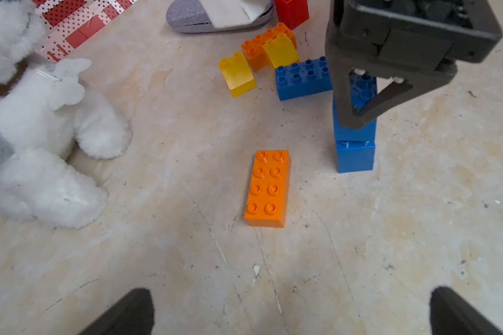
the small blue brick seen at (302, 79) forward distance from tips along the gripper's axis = 24.8 cm.
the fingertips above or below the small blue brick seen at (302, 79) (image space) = Below.
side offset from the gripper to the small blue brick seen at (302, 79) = 1.6 cm to the right.
